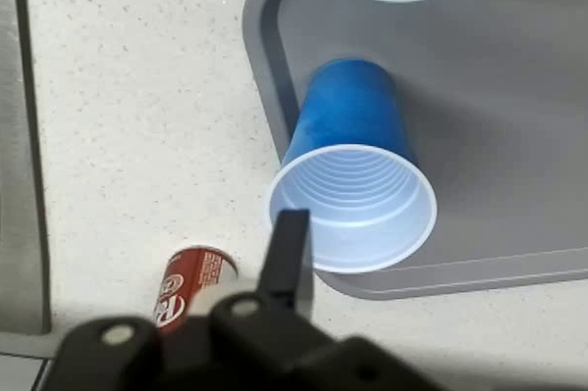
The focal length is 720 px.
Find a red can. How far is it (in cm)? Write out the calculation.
Location: (200, 268)
Opposite edges: (156, 305), (224, 254)
Apparent span = √((224 - 156)² + (305 - 254)²) = 85 px
True span ≈ 6.5 cm
Depth = focal length · true span / apparent span = 720 · 6.5 / 85 = 55.1 cm
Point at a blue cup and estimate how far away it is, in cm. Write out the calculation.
Location: (348, 177)
Opposite edges: (308, 89), (376, 270)
Apparent span = √((376 - 308)² + (270 - 89)²) = 193 px
True span ≈ 11.7 cm
Depth = focal length · true span / apparent span = 720 · 11.7 / 193 = 43.6 cm
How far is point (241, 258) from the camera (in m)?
0.577
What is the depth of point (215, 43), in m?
0.458
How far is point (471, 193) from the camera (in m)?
0.531
